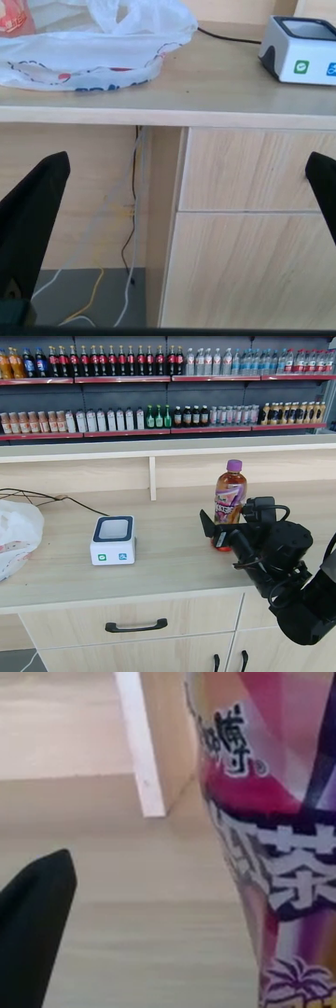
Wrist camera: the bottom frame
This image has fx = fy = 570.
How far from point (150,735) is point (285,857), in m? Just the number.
0.340

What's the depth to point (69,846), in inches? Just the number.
16.3

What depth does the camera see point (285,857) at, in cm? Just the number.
9.0

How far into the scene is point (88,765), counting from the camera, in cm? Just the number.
55.2

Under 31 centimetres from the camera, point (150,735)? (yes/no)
no

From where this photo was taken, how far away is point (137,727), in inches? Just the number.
16.5

